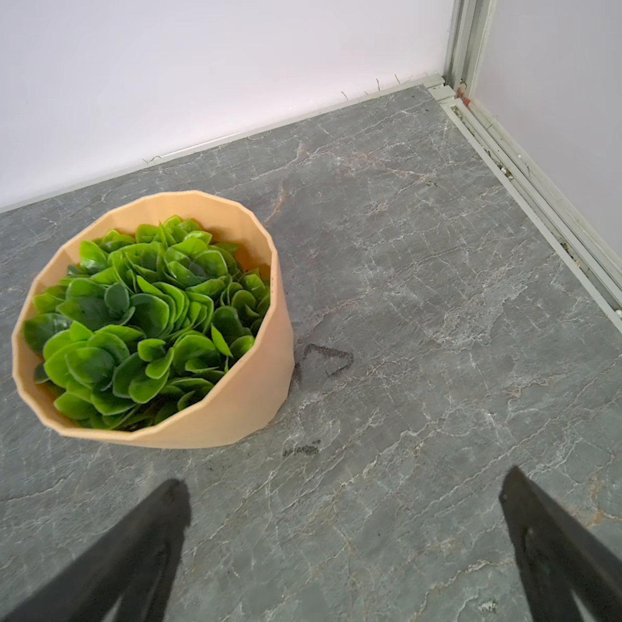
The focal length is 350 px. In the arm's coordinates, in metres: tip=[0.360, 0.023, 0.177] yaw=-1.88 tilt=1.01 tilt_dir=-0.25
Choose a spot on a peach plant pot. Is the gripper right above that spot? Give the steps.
Peach plant pot: pixel (245, 398)
Spot straight below the gripper: (367, 513)
Gap right in the picture ≈ -0.058 m
Gap up in the picture ≈ 0.048 m
Picture right, in the arm's axes = (cos(yaw), sin(yaw)) = (cos(-1.88), sin(-1.88)) = (-0.304, -0.953)
Picture up, in the arm's axes = (-sin(yaw), cos(yaw)) = (0.953, -0.304)
Move = gap right × picture right + gap up × picture up = -0.058 × (-0.304, -0.953) + 0.048 × (0.953, -0.304) = (0.063, 0.041) m
Target = tip + move = (0.360, 0.023) + (0.063, 0.041) = (0.423, 0.064) m
Length of the move = √(0.063² + 0.041²) = 0.075 m
Lined up (within 0.02 m)? 0.075 ≥ 0.02, so no
